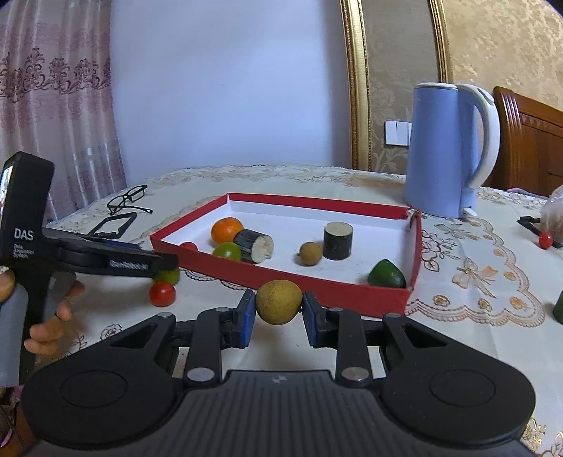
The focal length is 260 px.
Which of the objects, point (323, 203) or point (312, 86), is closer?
point (323, 203)

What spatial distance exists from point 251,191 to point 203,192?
5.13 inches

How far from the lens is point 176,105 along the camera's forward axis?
1.081 metres

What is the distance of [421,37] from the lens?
2.170ft

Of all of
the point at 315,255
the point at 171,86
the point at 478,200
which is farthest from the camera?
the point at 171,86

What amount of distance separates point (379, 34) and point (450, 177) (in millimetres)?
735

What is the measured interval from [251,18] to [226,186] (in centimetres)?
82.9

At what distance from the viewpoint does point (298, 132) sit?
40.49 inches

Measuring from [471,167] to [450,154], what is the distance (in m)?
0.044

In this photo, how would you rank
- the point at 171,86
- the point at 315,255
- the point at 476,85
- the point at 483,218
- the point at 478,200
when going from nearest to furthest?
1. the point at 315,255
2. the point at 483,218
3. the point at 478,200
4. the point at 476,85
5. the point at 171,86

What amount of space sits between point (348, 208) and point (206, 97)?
978mm

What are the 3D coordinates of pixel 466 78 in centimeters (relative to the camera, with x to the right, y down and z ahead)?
(75.2, -62.2, 70.7)

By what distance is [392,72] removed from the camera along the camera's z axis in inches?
30.02

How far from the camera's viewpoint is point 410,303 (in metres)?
0.221

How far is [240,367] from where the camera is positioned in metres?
0.178

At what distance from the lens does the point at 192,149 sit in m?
1.162

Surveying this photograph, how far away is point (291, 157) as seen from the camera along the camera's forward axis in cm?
107.8

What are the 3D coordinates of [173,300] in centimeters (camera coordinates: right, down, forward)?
(-10.8, 6.8, 25.4)

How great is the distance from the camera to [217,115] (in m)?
1.067

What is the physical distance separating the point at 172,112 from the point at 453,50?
1283 millimetres

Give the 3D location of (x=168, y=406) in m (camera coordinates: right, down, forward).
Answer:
(-0.023, 0.036, 0.043)

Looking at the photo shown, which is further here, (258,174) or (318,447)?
(258,174)

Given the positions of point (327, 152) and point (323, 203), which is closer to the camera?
point (323, 203)
